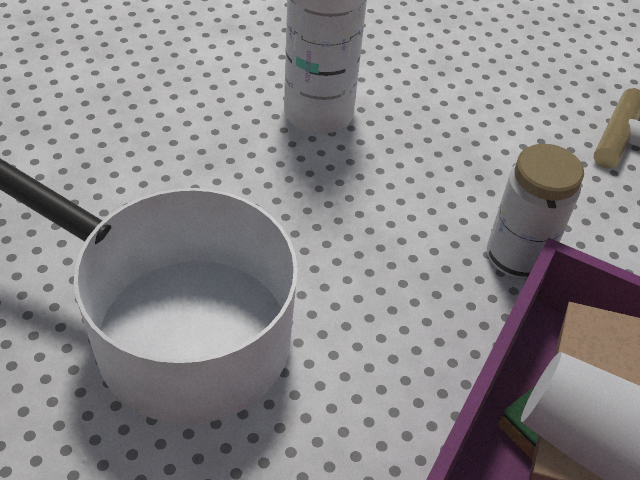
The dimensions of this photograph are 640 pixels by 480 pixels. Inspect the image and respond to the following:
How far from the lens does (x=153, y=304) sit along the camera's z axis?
0.747 m

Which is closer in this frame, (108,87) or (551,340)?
(551,340)

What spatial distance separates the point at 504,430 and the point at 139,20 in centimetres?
63.7

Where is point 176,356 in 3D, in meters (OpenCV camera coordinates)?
(-0.120, 0.097, 0.715)

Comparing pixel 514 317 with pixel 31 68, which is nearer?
pixel 514 317

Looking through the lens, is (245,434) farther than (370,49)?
No

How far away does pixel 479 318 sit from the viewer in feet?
2.501

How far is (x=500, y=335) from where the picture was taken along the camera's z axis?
2.168 ft

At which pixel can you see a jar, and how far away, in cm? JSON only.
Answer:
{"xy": [534, 207], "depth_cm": 71.6}

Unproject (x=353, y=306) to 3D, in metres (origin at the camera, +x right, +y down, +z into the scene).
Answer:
(0.030, 0.059, 0.763)

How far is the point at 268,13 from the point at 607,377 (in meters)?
0.639

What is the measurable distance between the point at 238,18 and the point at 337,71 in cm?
23.6

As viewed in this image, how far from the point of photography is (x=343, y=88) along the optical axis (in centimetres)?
86.6

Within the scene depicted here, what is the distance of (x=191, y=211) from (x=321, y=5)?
0.226m

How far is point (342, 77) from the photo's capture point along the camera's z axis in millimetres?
853

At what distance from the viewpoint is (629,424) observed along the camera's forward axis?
55.5 centimetres

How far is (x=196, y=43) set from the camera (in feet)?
3.249

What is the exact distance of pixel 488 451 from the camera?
67.6cm
